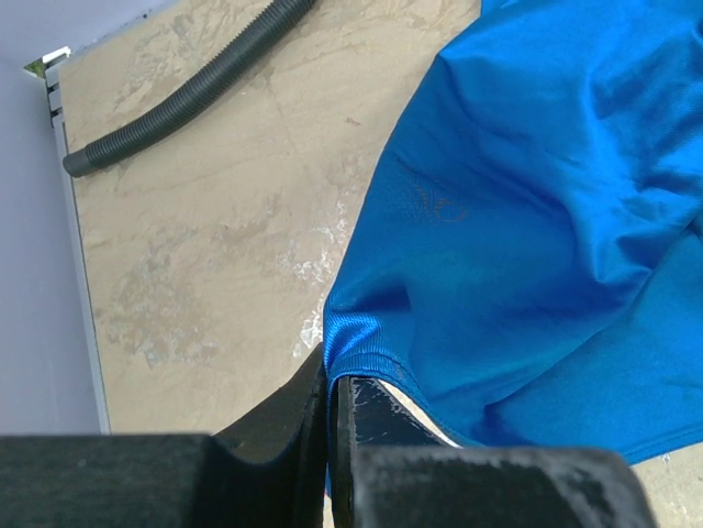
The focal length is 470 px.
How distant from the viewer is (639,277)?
10.84 inches

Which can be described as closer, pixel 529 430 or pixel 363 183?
pixel 529 430

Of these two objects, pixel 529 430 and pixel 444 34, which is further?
pixel 444 34

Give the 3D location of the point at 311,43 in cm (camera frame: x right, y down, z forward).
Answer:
(-3.3, -18.4, 39.6)

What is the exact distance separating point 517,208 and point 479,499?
0.944ft

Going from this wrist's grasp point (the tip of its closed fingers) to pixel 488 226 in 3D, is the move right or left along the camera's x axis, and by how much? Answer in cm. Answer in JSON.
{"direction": "right", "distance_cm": 8.8}

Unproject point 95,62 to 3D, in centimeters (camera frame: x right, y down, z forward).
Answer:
(-25.6, -20.1, 47.7)

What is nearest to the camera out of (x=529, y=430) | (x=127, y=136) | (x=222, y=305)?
(x=529, y=430)

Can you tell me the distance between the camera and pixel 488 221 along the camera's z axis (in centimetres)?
29.3

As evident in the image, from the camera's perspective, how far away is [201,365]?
15.33 inches

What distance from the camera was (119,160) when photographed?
0.437 metres

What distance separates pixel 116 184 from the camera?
444 mm

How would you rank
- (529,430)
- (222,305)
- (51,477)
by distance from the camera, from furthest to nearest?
(222,305)
(529,430)
(51,477)

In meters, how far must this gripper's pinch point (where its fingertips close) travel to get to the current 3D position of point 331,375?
0.035

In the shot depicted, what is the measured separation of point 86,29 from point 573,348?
539mm

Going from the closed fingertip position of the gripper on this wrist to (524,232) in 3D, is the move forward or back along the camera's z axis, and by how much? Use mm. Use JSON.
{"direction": "forward", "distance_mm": 140}

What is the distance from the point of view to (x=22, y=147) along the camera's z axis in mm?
483

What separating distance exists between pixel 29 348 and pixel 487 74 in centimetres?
43.5

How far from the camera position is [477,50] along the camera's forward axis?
30.6 centimetres

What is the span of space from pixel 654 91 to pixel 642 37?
33mm

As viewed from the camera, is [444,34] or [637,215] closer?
[637,215]

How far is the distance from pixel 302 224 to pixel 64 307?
26.3 centimetres

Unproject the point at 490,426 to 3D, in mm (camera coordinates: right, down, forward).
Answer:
(88, 103, 295)

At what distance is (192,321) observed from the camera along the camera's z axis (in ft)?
1.304

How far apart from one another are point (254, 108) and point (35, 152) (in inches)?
10.22

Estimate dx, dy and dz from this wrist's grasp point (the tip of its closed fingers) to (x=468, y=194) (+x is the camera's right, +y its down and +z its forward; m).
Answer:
(0.079, -0.072, 0.157)

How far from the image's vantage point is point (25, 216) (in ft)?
1.507
